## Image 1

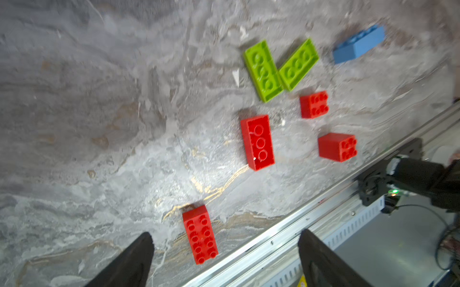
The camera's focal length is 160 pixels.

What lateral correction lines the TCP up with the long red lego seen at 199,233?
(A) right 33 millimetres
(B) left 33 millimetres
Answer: (B)
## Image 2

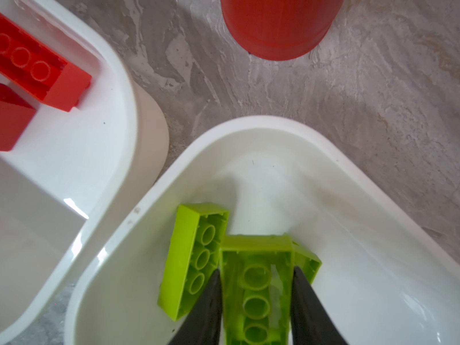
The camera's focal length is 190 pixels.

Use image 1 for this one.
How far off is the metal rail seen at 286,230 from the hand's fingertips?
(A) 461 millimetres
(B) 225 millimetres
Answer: (B)
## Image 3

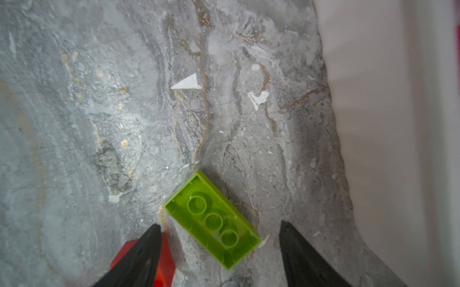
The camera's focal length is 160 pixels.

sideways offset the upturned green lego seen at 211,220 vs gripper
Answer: left 7 millimetres
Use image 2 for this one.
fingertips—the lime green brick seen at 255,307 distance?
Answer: 14 millimetres
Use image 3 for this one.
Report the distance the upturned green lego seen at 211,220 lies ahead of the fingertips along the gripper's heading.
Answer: 14 millimetres
